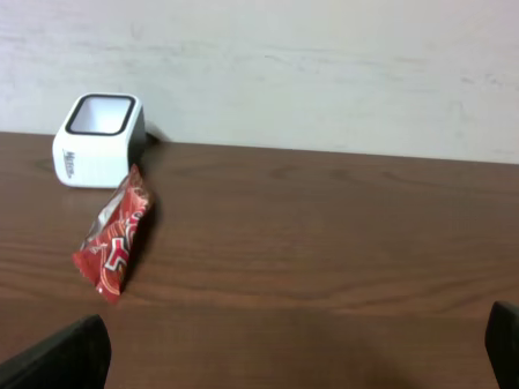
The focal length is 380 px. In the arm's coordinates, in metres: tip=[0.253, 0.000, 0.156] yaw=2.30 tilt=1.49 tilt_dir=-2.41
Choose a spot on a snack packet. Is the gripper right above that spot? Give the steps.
Snack packet: at (101, 259)
Going straight down, the gripper lands: below the picture
Gap right in the picture: about -0.154 m
Gap up in the picture: about 0.187 m
Picture right, in the arm's axes = (cos(yaw), sin(yaw)) = (cos(2.30), sin(2.30)) = (-0.666, 0.746)
Picture up, in the arm's axes = (-sin(yaw), cos(yaw)) = (-0.746, -0.666)
Move = gap right * picture right + gap up * picture up = -0.154 * (-0.666, 0.746) + 0.187 * (-0.746, -0.666) = (-0.037, -0.239) m
New position = tip + move = (0.253, 0.000) + (-0.037, -0.239) = (0.216, -0.239) m
Distance to move = sqrt((-0.037)^2 + (-0.239)^2) = 0.242 m
Lined up (within 0.02 m)? 0.242 >= 0.02, so no
